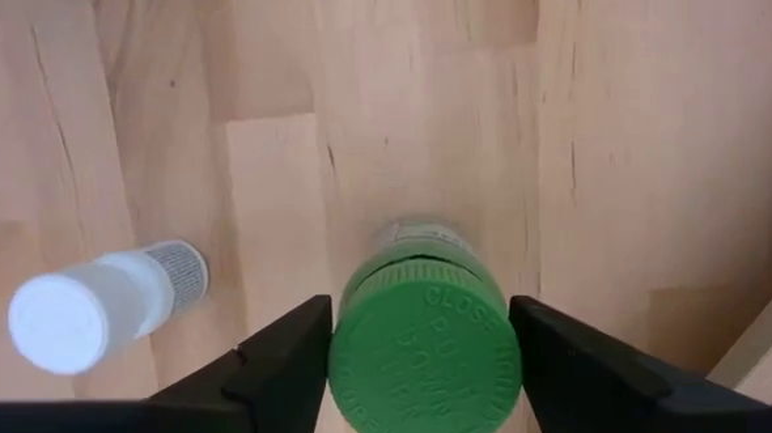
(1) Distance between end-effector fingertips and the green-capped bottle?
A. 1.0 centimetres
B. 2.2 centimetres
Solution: B
